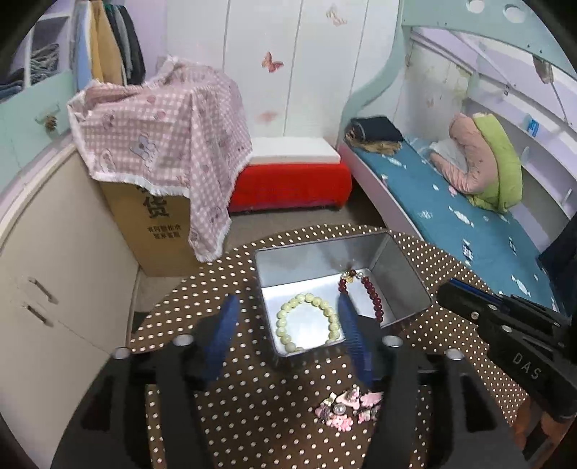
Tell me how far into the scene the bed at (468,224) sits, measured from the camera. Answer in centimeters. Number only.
86.5
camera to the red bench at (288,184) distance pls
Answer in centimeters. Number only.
122.4
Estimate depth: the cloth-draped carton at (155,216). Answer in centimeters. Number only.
75.2
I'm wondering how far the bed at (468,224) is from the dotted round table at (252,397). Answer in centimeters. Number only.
120.1
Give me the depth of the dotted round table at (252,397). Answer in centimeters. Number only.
16.3
